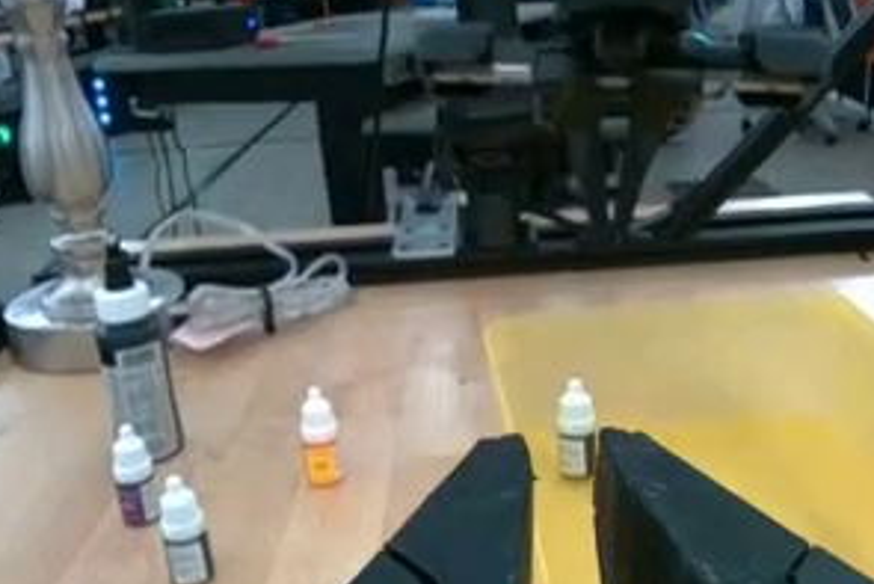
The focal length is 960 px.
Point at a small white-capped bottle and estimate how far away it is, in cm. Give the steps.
Pixel: (576, 401)
Edge pixels: (577, 380), (577, 478)
Size in the image = 478 - 380 = 98 px
True size ≈ 5.0 cm
Distance = focal length * true size / size in the image = 960 * 5.0 / 98 = 49.0 cm
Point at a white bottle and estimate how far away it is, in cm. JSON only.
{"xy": [188, 541], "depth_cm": 40.2}
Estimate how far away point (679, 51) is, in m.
0.41
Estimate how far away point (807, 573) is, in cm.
7.0
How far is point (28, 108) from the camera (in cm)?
63.3
